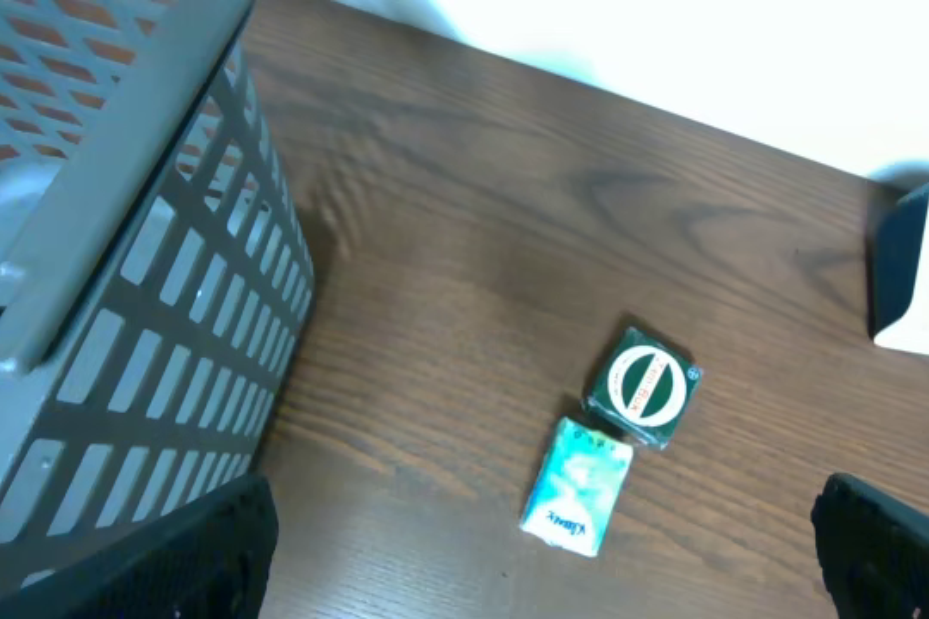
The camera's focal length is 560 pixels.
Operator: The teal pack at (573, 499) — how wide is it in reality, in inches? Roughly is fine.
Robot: 2
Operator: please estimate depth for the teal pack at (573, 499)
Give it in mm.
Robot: 352
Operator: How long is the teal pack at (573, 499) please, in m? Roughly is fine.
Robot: 0.08
